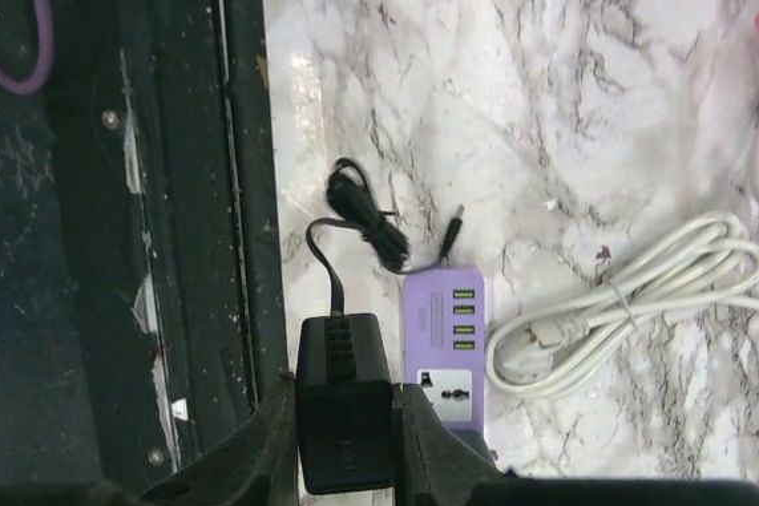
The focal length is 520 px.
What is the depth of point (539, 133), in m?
0.317
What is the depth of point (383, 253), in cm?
33.7
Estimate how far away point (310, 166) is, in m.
0.338
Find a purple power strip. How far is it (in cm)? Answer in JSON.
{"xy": [444, 299], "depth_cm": 31.4}
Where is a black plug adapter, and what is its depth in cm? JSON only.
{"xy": [343, 385], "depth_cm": 13.2}
